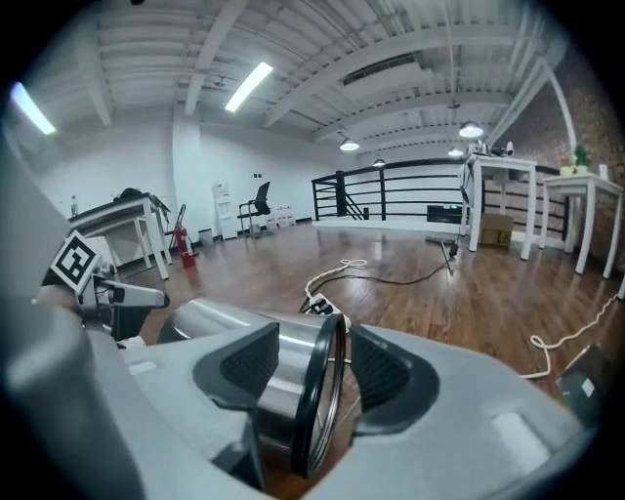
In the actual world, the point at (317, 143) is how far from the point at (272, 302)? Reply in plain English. That's roughly 559 cm.
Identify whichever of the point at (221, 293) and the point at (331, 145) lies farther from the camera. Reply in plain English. That would be the point at (331, 145).
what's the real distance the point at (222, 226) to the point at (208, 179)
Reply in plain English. That's roughly 102 cm.
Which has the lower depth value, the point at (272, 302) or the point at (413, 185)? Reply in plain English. That would be the point at (272, 302).
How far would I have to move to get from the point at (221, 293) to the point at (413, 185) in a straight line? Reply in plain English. I'd say 680 cm.
